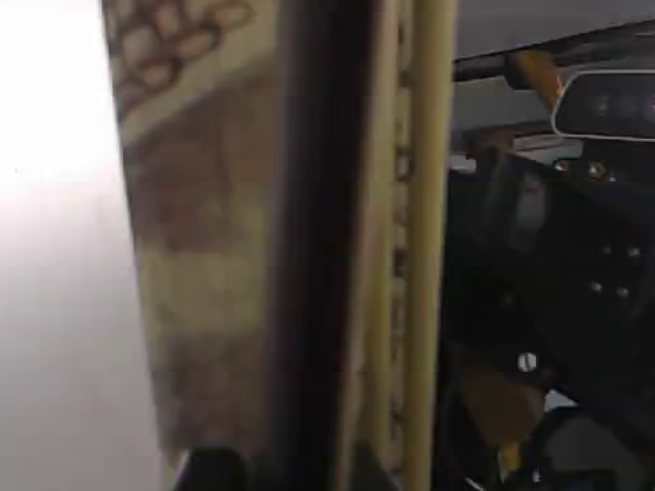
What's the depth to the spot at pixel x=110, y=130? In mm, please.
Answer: 647
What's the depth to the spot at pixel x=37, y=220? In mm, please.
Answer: 526
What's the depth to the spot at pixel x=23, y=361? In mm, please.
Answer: 485
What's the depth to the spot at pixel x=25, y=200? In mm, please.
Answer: 514
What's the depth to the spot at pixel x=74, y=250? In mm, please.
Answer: 568
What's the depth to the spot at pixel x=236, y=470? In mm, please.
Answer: 110
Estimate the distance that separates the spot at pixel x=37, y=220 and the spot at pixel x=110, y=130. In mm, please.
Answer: 132
